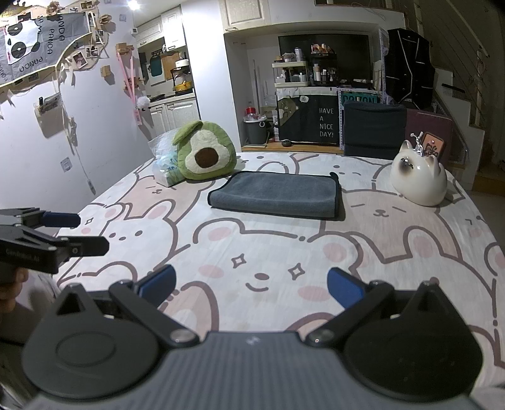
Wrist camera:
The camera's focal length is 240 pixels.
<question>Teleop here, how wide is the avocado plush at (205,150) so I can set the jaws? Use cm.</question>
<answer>17.3</answer>
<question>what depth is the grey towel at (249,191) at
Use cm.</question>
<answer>58.8</answer>
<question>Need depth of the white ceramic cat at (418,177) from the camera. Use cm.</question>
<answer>44.0</answer>
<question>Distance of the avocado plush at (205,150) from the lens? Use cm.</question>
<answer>67.0</answer>
